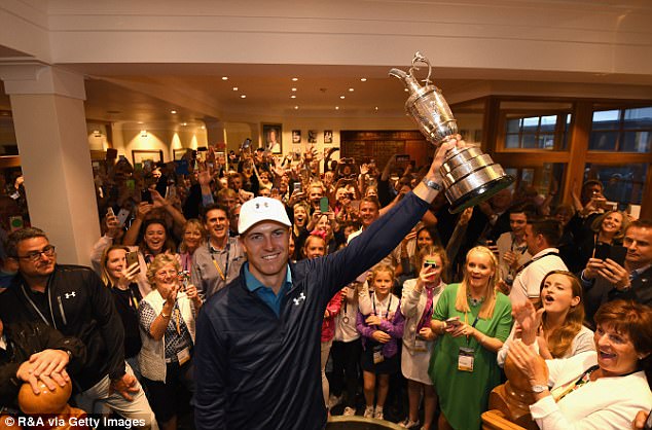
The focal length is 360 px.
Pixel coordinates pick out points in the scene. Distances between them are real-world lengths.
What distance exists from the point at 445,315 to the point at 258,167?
7.20 m

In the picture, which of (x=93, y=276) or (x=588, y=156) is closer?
(x=93, y=276)

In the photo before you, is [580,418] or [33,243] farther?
[33,243]

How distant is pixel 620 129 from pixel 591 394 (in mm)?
6219

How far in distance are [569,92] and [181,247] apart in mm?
6059

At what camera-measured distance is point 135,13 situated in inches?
118

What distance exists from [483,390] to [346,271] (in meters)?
1.49

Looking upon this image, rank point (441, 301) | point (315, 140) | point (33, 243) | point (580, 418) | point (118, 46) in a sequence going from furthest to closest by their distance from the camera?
point (315, 140)
point (118, 46)
point (441, 301)
point (33, 243)
point (580, 418)

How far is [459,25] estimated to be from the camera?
328 cm

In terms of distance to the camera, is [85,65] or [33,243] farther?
[85,65]

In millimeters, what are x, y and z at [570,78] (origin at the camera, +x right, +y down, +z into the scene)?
(2619, -1461, 3838)

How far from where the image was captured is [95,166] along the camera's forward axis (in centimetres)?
959

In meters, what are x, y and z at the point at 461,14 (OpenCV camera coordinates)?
(1.23, -1.82, 3.26)

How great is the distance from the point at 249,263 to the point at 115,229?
254 centimetres

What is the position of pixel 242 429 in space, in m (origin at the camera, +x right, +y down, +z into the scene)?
(-0.32, 0.81, 1.36)

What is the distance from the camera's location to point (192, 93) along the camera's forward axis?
7648 millimetres

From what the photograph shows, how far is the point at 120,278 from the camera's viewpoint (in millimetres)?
2410

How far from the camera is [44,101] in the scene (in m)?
3.04

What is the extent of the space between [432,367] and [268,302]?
64.7 inches

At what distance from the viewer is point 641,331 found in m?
1.40

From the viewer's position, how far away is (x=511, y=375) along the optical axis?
1.61 meters

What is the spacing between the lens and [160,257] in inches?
92.8

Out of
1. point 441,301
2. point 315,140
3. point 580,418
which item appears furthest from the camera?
point 315,140
